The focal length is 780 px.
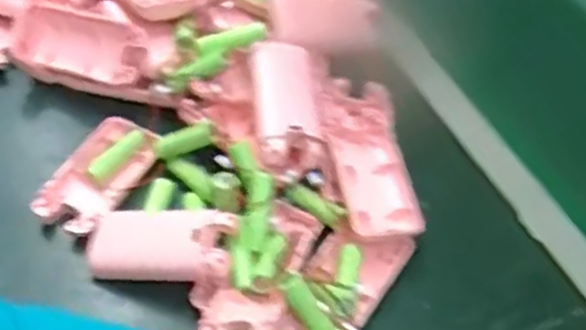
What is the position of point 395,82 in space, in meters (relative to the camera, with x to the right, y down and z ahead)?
(0.073, -0.059, 0.561)

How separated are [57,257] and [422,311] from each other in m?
0.233

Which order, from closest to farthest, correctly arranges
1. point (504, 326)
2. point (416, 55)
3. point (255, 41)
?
point (504, 326) → point (255, 41) → point (416, 55)

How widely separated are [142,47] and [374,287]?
228 mm

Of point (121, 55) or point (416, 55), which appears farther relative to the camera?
point (416, 55)

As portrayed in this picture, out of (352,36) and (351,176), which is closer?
(351,176)

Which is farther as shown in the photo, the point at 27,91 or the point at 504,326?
the point at 27,91

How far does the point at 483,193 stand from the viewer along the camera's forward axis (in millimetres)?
545

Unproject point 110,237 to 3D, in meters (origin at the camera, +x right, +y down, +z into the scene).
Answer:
(-0.113, 0.045, 0.478)

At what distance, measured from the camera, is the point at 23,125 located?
1.831 ft

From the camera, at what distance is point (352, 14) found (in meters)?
0.572

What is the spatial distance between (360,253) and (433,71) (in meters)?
0.179

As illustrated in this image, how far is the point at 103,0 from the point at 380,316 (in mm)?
315

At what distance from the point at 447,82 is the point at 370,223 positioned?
0.168m

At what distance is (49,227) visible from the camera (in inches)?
19.60

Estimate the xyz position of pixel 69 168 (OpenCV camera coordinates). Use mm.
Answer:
(-149, 3, 514)

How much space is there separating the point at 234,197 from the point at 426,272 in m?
0.131

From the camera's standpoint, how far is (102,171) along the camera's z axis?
51.5 cm

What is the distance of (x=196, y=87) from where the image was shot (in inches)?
20.82

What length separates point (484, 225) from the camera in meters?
0.529

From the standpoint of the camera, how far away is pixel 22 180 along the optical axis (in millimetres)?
521

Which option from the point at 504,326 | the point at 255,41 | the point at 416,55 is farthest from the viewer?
the point at 416,55

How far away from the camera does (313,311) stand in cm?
42.6
